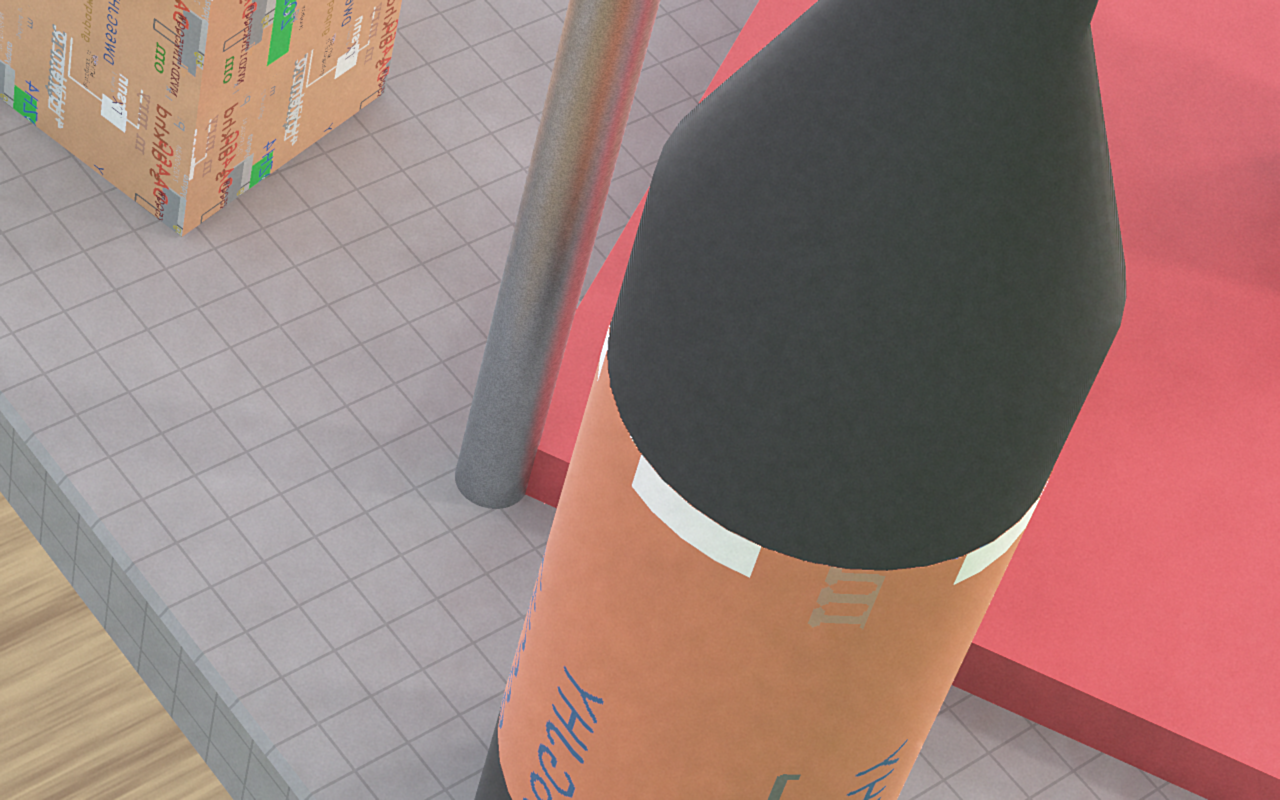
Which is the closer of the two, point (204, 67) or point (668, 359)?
point (668, 359)

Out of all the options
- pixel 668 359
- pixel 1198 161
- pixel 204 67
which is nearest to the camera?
pixel 668 359

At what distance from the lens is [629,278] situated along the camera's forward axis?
0.49 metres

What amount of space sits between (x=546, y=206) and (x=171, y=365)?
4.66 inches

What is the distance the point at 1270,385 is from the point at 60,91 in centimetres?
28.3

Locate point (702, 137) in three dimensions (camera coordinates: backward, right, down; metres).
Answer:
(-0.475, 0.009, -0.040)

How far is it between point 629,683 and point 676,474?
0.05m

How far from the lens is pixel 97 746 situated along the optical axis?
1466 mm

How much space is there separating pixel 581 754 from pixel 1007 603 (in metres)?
0.15

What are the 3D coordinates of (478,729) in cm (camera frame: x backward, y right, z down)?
(-63.9, -3.3, 6.7)

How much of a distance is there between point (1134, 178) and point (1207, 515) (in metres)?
0.10

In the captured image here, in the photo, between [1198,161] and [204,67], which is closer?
[204,67]

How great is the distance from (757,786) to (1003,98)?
0.15 metres

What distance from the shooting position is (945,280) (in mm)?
453

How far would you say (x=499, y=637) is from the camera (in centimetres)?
65.5

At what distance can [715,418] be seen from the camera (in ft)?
1.56

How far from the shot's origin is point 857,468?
47.1 centimetres

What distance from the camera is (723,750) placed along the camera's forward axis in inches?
20.86

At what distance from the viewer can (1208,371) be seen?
72.2 centimetres

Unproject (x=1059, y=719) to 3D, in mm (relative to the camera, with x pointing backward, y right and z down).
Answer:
(-664, 89, 67)

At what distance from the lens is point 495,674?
0.65 metres

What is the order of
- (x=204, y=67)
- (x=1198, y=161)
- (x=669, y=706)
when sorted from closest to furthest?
(x=669, y=706) < (x=204, y=67) < (x=1198, y=161)
